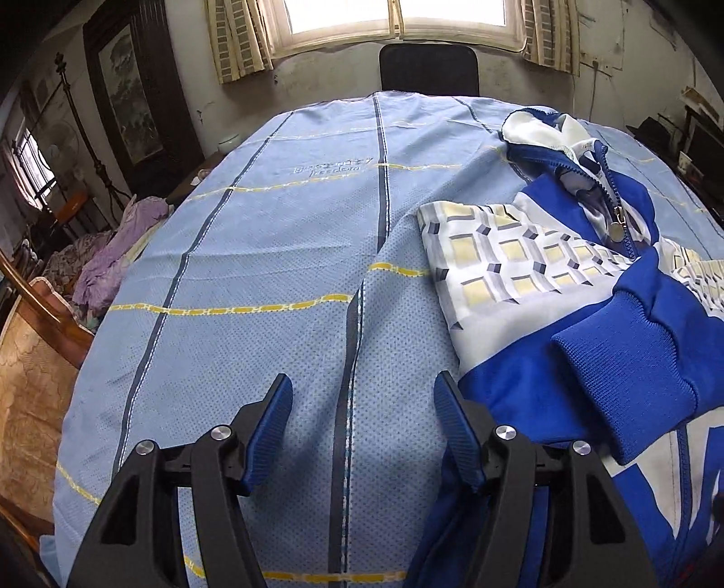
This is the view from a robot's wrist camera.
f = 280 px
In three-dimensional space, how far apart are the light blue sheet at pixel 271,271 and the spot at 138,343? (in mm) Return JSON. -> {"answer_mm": 117}
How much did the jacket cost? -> Can't tell from the photo.
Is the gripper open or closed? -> It is open.
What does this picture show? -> A black two-jawed gripper is over a surface covered with a light blue cloth, with a blue and white zip-up jacket on the right and a room with a window behind.
